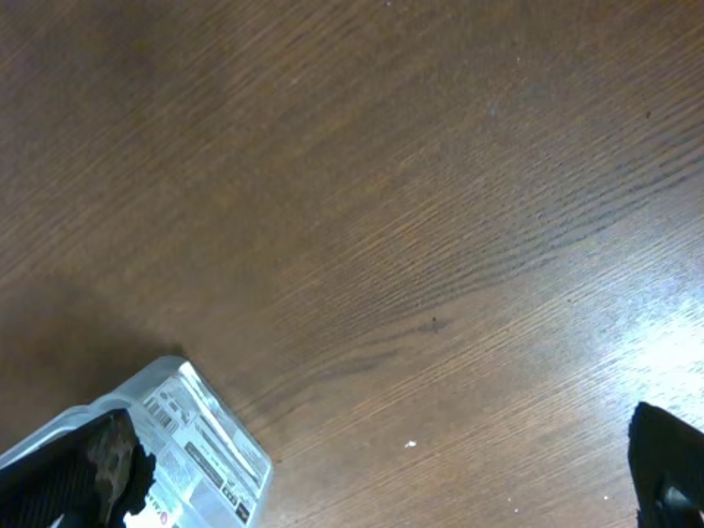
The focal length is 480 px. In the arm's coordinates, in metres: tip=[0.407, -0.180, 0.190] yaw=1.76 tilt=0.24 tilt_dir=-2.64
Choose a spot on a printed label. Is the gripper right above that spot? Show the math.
Printed label: at (195, 442)
Spot straight below the gripper: (391, 255)
Offset right in the image ≈ -0.107 m
Offset up in the image ≈ -0.101 m
Image right, in the arm's axes = (cos(yaw), sin(yaw)) = (cos(1.76), sin(1.76)) = (-0.188, 0.982)
Image up, in the arm's axes = (-sin(yaw), cos(yaw)) = (-0.982, -0.188)
Move = offset right · image right + offset up · image up = -0.107 · (-0.188, 0.982) + (-0.101) · (-0.982, -0.188) = (0.119, -0.086) m
Goal = tip + move = (0.407, -0.180) + (0.119, -0.086) = (0.526, -0.266) m
Distance to move = √(0.119² + (-0.086)²) = 0.147 m
Lined up (within 0.02 m)? 0.147 ≥ 0.02, so no
